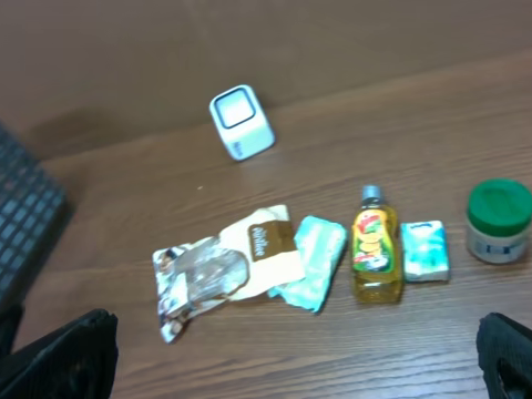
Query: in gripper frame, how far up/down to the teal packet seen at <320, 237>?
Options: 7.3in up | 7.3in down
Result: 7.3in down
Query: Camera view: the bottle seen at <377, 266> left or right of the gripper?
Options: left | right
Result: right
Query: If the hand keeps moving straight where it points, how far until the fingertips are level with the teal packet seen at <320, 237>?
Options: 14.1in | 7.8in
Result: 14.1in
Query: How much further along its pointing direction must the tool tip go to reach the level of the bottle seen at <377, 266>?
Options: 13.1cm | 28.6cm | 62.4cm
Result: 28.6cm
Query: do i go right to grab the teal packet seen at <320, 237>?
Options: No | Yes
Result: Yes
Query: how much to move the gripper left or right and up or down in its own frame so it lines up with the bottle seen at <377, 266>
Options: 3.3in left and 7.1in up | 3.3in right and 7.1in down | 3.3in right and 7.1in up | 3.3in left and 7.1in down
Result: 3.3in right and 7.1in down
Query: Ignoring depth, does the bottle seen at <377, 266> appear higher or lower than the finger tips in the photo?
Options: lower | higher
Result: higher
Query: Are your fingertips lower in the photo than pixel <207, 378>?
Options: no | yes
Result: no
